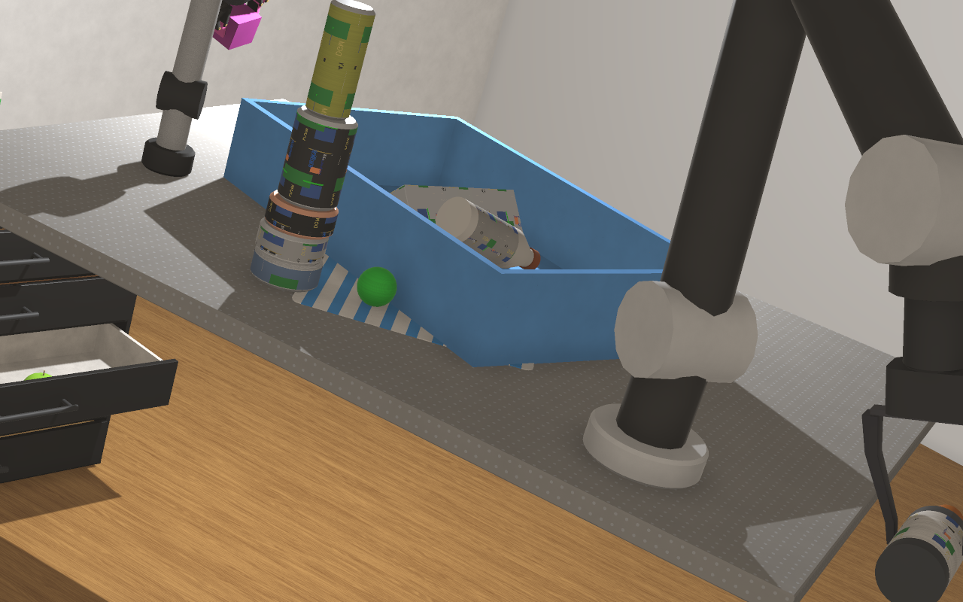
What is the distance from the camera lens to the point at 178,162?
209.4 centimetres

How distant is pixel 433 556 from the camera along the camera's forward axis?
324.3 cm

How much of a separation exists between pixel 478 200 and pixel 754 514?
67.8 centimetres

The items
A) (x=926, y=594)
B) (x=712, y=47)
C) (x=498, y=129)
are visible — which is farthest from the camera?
(x=498, y=129)

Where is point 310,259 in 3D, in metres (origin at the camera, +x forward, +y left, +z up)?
(1.808, 0.205, 0.049)

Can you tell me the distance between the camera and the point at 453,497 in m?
3.52

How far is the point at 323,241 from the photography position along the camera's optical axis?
181.6cm

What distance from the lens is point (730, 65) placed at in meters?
1.51

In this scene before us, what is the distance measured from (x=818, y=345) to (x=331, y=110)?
0.86 meters

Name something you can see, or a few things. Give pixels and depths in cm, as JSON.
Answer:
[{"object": "can", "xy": [299, 219], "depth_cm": 178.0}]

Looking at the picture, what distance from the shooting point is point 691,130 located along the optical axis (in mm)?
5188

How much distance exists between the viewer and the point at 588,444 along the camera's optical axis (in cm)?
162.0

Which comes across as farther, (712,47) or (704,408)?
(712,47)

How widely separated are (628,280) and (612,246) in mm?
262

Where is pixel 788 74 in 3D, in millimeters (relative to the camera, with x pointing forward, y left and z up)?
(1506, -306, 226)

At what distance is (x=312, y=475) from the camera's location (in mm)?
3432

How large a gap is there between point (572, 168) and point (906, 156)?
435.5 cm

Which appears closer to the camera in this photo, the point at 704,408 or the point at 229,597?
the point at 704,408
